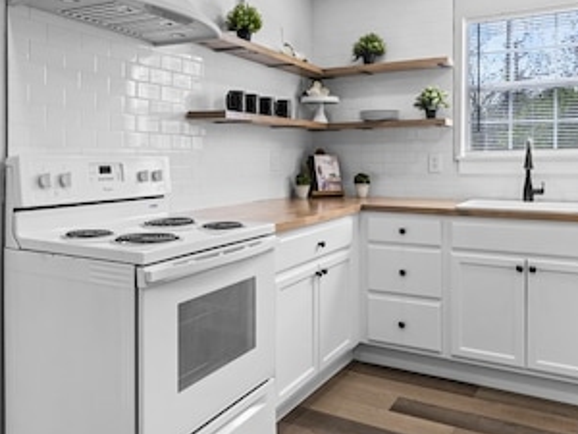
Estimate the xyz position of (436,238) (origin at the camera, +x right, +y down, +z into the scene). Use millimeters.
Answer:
(792, 100, 3095)

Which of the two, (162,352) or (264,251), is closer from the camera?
(162,352)

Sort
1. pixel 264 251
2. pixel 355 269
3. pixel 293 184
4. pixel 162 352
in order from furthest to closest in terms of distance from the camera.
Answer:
1. pixel 293 184
2. pixel 355 269
3. pixel 264 251
4. pixel 162 352

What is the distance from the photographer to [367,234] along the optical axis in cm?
329

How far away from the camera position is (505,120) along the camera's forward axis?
140 inches

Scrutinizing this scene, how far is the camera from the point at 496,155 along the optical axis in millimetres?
3540

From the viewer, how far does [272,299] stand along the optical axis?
92.1 inches

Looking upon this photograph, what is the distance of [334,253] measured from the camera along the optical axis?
2.99 meters

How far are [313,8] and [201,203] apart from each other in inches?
75.2

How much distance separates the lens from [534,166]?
3425 millimetres

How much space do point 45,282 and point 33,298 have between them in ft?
0.27

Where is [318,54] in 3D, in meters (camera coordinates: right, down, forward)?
(0.22, -1.21, 4.06)

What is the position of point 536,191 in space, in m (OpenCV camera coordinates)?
(1.46, -0.16, 3.39)

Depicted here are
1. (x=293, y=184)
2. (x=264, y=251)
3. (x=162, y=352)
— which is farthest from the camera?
(x=293, y=184)

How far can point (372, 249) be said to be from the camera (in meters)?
3.28

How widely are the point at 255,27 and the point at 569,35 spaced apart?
1.90 meters

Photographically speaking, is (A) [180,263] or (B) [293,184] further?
(B) [293,184]

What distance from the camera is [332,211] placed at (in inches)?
115

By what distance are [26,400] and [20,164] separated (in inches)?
31.2

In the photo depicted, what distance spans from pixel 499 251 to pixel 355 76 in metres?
1.66

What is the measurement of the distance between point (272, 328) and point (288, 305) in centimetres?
26

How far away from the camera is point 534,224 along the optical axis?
2843 millimetres

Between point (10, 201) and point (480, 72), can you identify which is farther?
point (480, 72)
